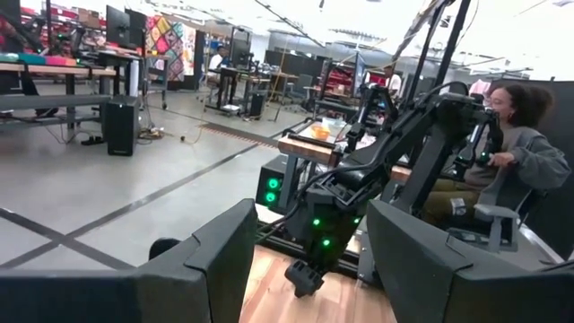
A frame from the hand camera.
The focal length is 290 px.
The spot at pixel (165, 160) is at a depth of 3.3 metres.
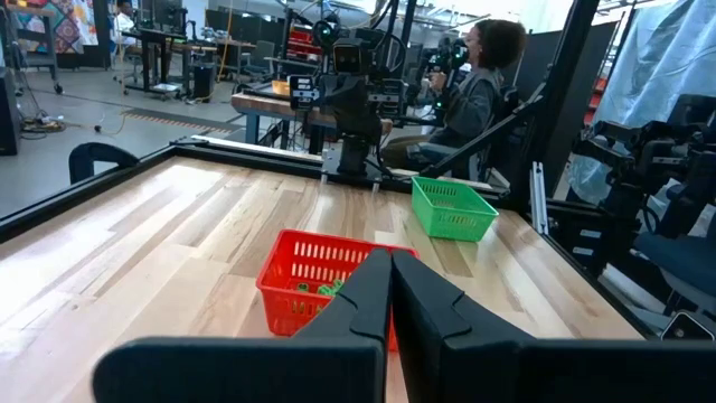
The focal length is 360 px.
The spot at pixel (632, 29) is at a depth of 2.4 metres.
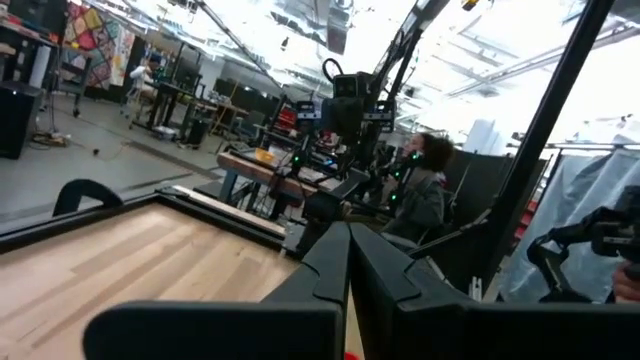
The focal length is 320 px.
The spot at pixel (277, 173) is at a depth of 1.8 metres.
